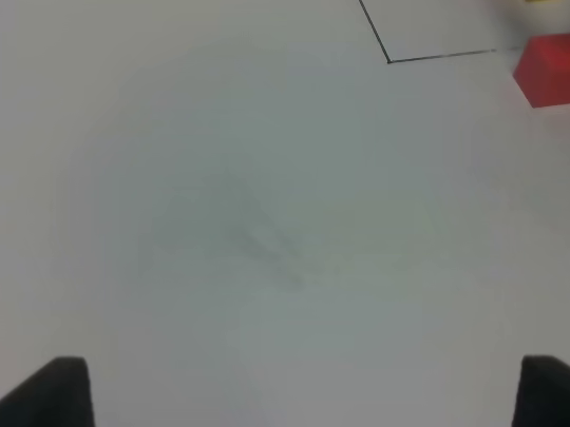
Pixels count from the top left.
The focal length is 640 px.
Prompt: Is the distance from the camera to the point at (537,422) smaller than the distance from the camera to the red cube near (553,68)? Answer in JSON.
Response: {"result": true}

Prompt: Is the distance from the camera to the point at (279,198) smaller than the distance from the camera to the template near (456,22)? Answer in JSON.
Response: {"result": true}

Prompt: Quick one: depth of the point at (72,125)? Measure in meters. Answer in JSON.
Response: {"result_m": 0.422}

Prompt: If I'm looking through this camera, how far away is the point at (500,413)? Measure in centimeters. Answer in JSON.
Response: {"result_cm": 32.2}

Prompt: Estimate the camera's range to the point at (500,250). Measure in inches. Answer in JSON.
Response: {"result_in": 15.1}

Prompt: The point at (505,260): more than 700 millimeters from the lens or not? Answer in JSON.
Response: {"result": false}

